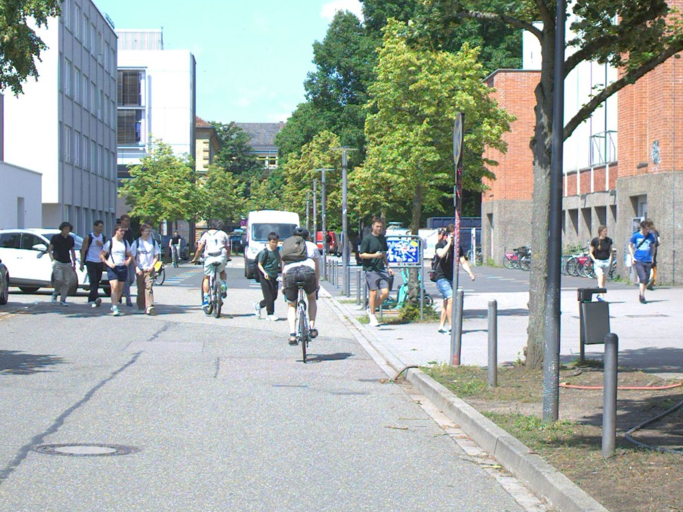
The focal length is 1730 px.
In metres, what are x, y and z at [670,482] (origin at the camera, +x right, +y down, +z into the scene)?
(1.86, 1.27, 9.86)

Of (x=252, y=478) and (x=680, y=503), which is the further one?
(x=252, y=478)

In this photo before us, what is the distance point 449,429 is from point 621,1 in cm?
686

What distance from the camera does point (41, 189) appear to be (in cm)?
7908

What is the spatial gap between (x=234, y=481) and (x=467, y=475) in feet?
5.04

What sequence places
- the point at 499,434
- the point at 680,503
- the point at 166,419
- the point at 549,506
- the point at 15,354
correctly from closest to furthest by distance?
the point at 680,503
the point at 549,506
the point at 499,434
the point at 166,419
the point at 15,354

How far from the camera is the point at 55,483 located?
35.0ft

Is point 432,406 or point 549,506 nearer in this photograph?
point 549,506

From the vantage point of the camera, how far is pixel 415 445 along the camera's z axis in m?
13.1

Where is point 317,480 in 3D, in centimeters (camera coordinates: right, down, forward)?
(-15, 142, 1099)

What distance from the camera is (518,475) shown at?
446 inches

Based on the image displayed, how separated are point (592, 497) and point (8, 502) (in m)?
3.31

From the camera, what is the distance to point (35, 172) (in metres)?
77.0

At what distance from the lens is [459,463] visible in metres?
11.8

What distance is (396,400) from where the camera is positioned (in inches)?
657

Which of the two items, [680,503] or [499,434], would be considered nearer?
[680,503]

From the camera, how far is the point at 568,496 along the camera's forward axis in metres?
9.81

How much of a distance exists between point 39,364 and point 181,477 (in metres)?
9.96

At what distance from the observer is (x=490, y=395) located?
15.7 meters

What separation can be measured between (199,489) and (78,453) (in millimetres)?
1944

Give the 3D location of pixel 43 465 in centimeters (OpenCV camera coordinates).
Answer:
(-200, 140, 1149)

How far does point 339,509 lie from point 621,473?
1.73 meters

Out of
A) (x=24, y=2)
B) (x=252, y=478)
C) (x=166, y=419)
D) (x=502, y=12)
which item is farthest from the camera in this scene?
(x=24, y=2)
